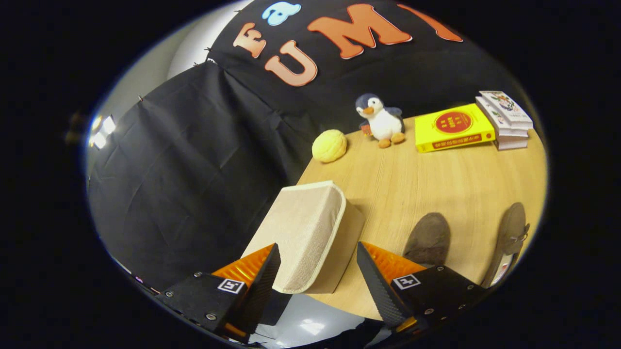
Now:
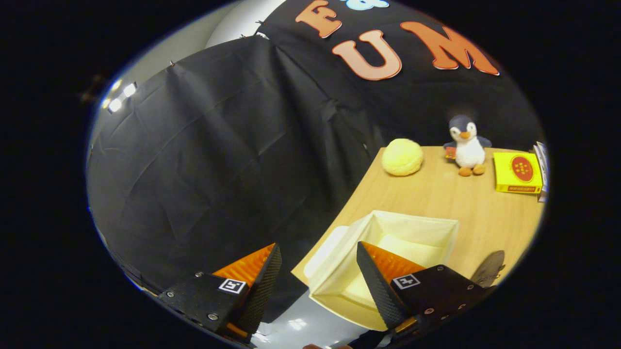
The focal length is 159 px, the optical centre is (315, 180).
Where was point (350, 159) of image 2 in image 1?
[302, 159]
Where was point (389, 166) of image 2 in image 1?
[316, 155]
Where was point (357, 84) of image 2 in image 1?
[291, 92]
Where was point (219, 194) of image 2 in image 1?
[195, 203]
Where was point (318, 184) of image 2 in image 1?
[277, 185]
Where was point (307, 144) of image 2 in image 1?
[260, 152]
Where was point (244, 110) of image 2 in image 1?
[203, 133]
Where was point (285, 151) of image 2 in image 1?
[242, 161]
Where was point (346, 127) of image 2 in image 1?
[291, 131]
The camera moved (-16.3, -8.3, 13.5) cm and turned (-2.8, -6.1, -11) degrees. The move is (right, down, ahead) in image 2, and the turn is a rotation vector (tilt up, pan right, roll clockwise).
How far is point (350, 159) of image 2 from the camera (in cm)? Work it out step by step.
Same point in image 1: (302, 159)
Lens distortion: small
Without the rotation = (302, 159) rotated by (2.8, 6.1, 11) degrees = (324, 151)
Parallax in x = 324 - 350 = -26 px
Pixels from centre = 324 - 315 = 9 px
Depth = (focal length · move right - pixels from centre · move ahead) / parallax = (159 · (-16.3) - 9 · 13.5) / (-26) = (-2591.7 - 121.5) / (-26) = -2713.2 / (-26) = 104.4 cm
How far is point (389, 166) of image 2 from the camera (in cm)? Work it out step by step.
Same point in image 1: (316, 155)
Lens distortion: too large to triangulate
Estimated depth ≈ 57.4 cm
